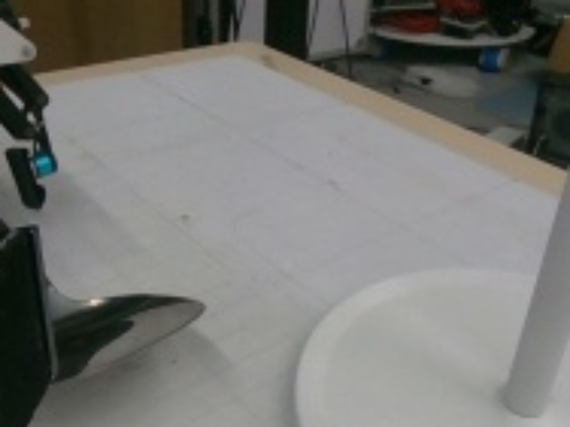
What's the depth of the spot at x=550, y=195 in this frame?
0.505 m
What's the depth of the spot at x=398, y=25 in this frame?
3.046 m
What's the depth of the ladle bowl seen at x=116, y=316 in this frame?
0.270 m
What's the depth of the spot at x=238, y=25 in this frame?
1.865 m
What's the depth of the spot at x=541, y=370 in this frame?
0.275 m
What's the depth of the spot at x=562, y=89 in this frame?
1.659 m
